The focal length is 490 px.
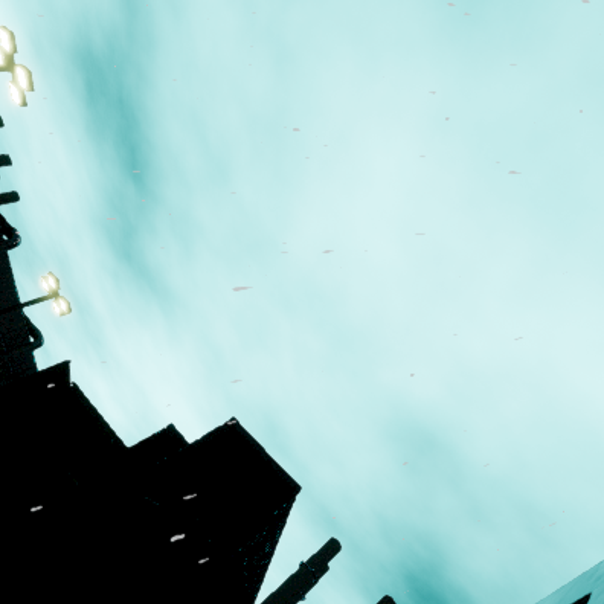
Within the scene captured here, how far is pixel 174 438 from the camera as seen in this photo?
15760 mm

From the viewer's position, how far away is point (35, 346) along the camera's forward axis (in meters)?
56.9

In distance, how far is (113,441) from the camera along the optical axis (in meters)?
10.3

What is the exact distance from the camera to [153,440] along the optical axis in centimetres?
1528

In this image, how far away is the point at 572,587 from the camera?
9.64m

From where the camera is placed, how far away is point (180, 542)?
29.2 ft
